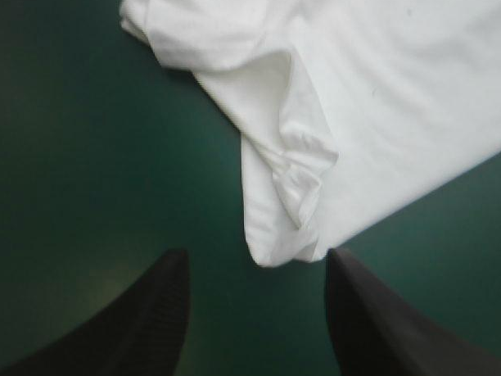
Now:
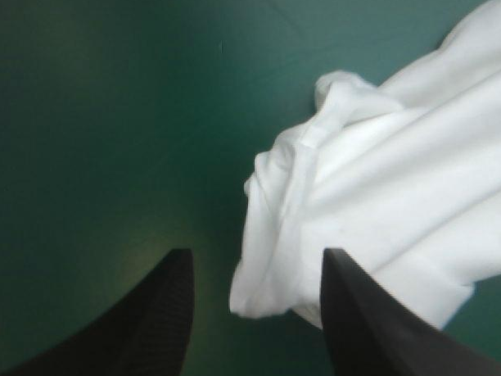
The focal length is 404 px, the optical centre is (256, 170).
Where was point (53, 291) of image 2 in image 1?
[11, 163]
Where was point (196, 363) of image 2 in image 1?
[126, 198]
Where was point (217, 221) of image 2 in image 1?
[132, 94]
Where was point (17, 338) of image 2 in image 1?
out of view
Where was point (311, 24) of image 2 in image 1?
out of view
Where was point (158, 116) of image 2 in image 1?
[82, 26]
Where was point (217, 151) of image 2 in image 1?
[127, 45]
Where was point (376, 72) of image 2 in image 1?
out of view
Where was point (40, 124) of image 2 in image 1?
out of view
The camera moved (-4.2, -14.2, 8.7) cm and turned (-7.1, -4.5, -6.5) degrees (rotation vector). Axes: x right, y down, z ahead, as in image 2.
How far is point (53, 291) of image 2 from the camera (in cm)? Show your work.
Match in image 1: (11, 163)
Lens distortion: small
With the camera's turn undone = (11, 163) rotated by (7.1, 4.5, 6.5) degrees = (55, 89)
Shift in y = 89 - 291 = -202 px
Pixels from centre = 89 - 170 = -81 px
Depth = (focal length * move down - pixels from centre * move ahead) / shift = (404 * (-14.2) - (-81) * 8.7) / (-202) = (-5736.8 - (-704.7)) / (-202) = -5032.1 / (-202) = 24.9 cm
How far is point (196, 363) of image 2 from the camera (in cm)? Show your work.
Match in image 1: (126, 198)
Lens distortion: small
With the camera's turn undone = (126, 198) rotated by (7.1, 4.5, 6.5) degrees = (161, 135)
Shift in y = 135 - 363 = -228 px
Pixels from centre = 135 - 170 = -35 px
Depth = (focal length * move down - pixels from centre * move ahead) / shift = (404 * (-14.2) - (-35) * 8.7) / (-228) = (-5736.8 - (-304.5)) / (-228) = -5432.3 / (-228) = 23.8 cm
